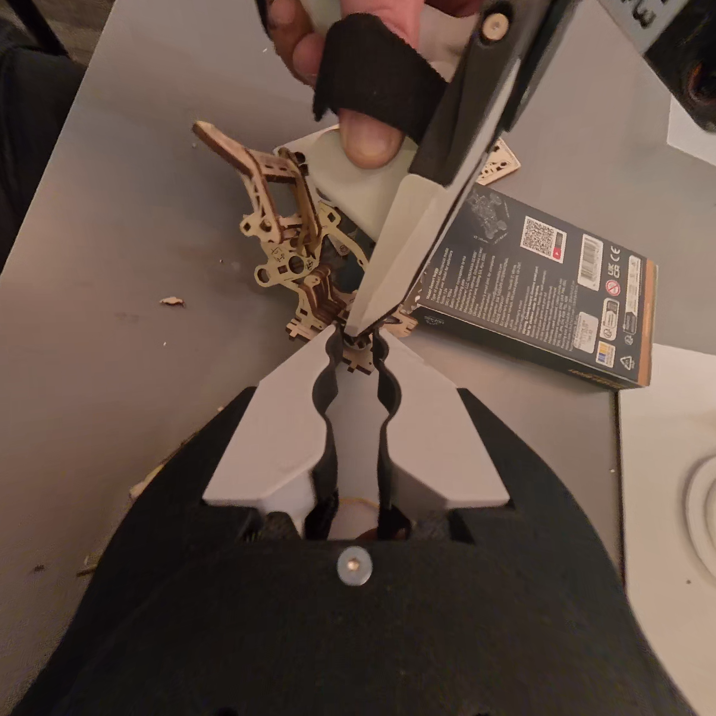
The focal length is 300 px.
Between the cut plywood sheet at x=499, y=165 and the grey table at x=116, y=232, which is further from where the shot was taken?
The cut plywood sheet.
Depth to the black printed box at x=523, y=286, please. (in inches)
7.3 inches.
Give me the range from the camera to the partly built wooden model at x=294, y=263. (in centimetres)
15.4 centimetres.
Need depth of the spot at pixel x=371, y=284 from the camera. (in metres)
0.117 metres.
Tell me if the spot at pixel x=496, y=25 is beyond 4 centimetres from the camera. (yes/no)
Yes.
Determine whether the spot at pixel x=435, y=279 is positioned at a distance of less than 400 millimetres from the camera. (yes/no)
Yes.
